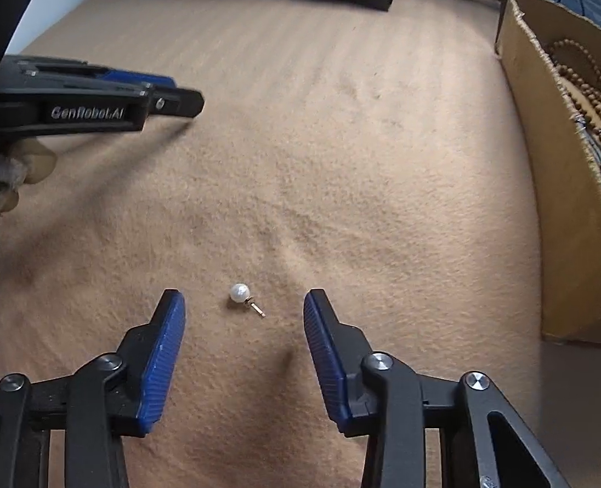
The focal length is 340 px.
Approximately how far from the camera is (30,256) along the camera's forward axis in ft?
0.53

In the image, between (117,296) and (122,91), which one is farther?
(117,296)

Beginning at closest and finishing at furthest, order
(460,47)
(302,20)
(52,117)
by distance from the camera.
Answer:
1. (52,117)
2. (460,47)
3. (302,20)

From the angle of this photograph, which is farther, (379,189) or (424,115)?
(424,115)

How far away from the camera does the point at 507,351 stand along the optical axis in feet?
0.42

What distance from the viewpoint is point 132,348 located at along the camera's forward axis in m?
0.08

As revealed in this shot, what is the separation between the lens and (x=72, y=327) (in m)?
0.14

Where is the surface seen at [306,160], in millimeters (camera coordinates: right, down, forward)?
(4, -45, 179)

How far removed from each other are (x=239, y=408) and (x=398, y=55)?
0.837 feet

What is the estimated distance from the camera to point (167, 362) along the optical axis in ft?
0.29

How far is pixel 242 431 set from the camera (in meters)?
0.12

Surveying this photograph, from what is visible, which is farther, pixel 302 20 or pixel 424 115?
pixel 302 20

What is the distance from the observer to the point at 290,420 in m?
0.12

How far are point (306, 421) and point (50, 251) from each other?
0.554 feet

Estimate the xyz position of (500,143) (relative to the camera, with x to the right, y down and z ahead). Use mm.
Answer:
(129, -58, 180)

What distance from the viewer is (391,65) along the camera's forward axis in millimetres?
218

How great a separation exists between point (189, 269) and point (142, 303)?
0.03 meters

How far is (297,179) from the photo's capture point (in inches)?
6.82

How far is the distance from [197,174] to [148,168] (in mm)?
34

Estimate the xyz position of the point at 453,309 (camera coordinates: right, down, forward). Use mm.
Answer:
(69, 30, 139)

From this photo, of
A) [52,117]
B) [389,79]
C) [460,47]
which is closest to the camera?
[52,117]

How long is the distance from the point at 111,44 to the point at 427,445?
1.360 feet

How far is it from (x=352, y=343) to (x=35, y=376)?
0.16m
